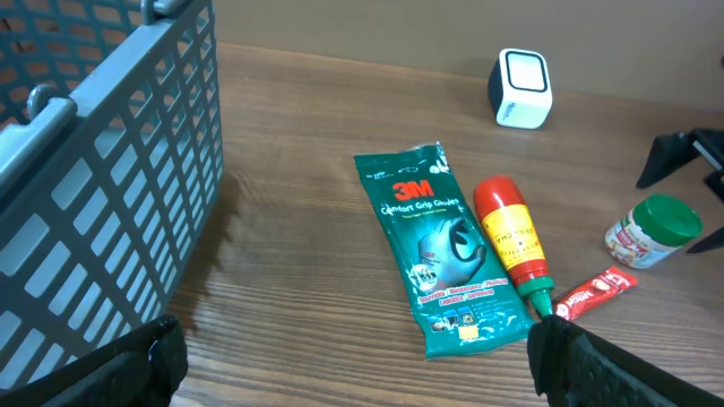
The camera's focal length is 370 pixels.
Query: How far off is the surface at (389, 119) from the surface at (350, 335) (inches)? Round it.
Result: 15 inches
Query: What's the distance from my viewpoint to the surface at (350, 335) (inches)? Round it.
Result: 15 inches
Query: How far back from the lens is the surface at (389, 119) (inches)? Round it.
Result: 24 inches
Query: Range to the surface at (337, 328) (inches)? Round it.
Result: 15 inches
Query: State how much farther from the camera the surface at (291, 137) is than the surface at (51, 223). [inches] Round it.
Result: 15 inches
